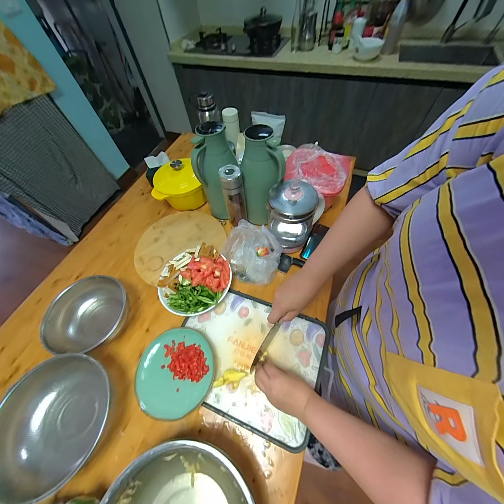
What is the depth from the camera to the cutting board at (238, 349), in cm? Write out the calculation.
Edge pixels: (182, 325), (320, 374)
Actual span across the line of sight ~ 37.6 cm
Span in the image = sqrt((320 - 182)**2 + (374 - 325)**2) = 146 px
Focal length ~ 210 px
Distance = focal length * actual span / span in the image = 210 * 37.6 / 146 = 54.1 cm
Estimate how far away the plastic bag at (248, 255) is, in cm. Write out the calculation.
Edge pixels: (262, 225), (242, 282)
Actual span across the line of sight ~ 19.2 cm
Span in the image = sqrt((262 - 242)**2 + (282 - 225)**2) = 60 px
Distance = focal length * actual span / span in the image = 210 * 19.2 / 60 = 67.2 cm
